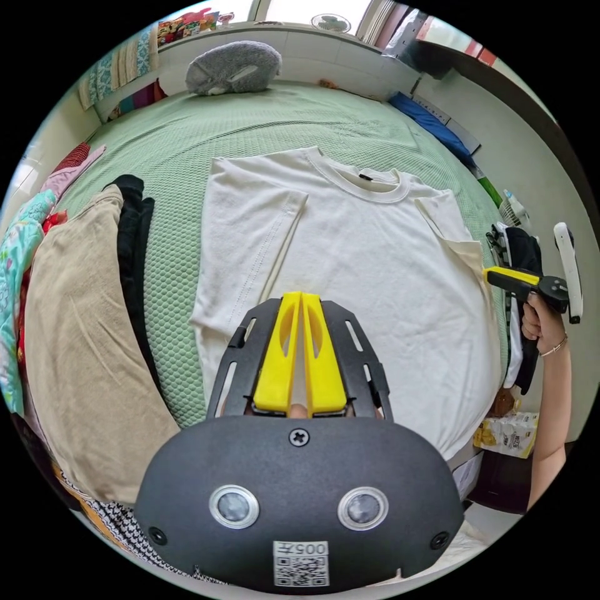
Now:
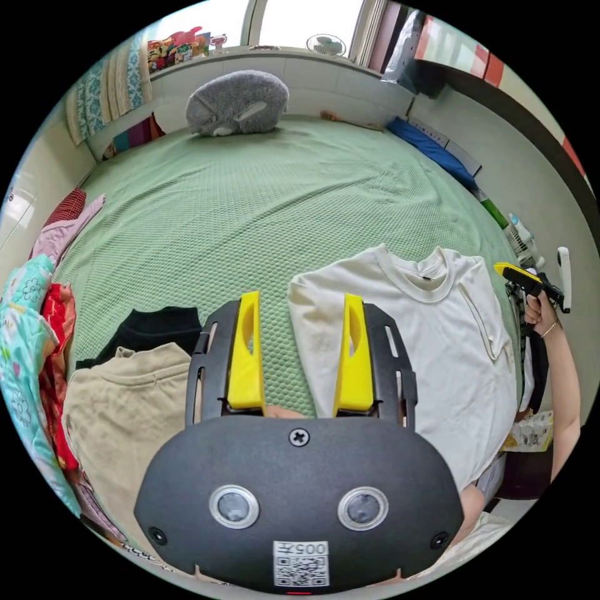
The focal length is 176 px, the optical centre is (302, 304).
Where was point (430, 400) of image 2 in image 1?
[358, 295]
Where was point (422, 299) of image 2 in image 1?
[357, 194]
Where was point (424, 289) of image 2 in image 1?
[361, 187]
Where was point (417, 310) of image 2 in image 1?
[348, 201]
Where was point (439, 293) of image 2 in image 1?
[382, 197]
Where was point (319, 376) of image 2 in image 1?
[215, 227]
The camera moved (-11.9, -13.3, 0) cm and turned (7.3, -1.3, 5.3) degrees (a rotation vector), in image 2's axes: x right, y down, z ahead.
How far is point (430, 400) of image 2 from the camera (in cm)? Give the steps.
In image 1: (358, 295)
Lens distortion: too large to triangulate
Depth by eye ~ 19.3 cm
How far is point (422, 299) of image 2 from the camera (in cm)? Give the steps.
In image 1: (357, 194)
Lens distortion: too large to triangulate
Depth by eye ~ 24.4 cm
